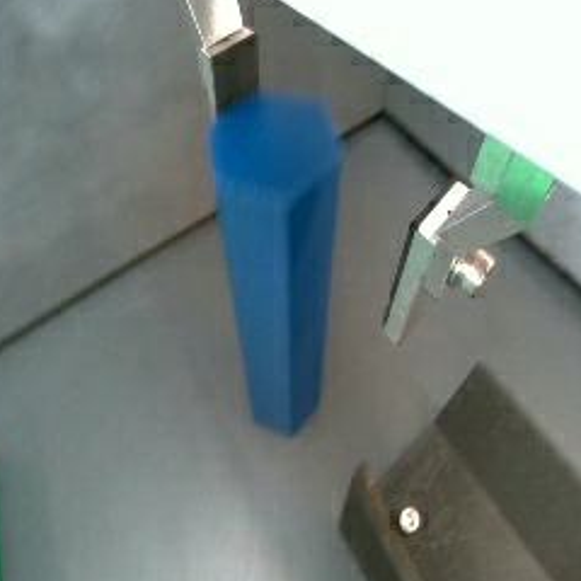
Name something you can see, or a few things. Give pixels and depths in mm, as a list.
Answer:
- rod (277, 260): 137 mm

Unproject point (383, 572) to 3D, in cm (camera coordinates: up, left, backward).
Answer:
(-9.6, -4.2, -16.9)

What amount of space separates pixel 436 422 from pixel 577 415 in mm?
95

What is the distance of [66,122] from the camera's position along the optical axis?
0.899 ft

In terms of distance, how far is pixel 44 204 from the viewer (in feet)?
0.894

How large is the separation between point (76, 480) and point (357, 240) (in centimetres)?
23.8

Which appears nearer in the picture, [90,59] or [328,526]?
[328,526]

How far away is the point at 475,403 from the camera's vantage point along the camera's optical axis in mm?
219

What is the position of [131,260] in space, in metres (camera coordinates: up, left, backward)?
(0.018, 0.127, -0.301)

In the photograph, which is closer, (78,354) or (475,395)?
(475,395)

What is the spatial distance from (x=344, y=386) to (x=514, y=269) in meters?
0.159

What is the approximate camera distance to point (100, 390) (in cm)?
25.5

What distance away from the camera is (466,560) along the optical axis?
7.83 inches

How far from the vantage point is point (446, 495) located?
21.4 centimetres

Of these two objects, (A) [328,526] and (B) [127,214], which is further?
(B) [127,214]

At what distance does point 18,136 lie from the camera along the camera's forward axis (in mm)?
262

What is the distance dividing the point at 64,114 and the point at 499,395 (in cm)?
32.1

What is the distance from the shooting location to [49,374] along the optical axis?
0.858ft
